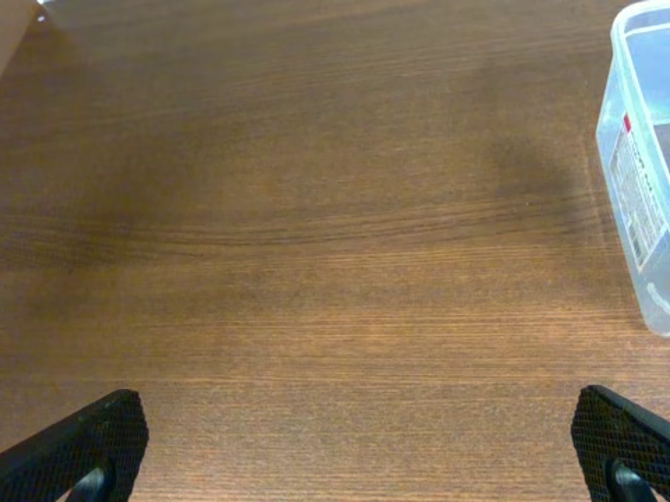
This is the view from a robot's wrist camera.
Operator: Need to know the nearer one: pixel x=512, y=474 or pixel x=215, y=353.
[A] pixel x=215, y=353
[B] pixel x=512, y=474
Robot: [B] pixel x=512, y=474
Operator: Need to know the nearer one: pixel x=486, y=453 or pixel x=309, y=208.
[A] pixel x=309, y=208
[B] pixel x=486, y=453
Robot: [B] pixel x=486, y=453
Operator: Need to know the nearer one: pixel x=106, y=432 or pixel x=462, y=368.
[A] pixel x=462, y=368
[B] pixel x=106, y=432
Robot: [B] pixel x=106, y=432
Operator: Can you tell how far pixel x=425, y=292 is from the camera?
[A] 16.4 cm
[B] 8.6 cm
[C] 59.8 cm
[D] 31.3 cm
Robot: [D] 31.3 cm
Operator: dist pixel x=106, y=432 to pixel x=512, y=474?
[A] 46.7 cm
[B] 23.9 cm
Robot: [B] 23.9 cm
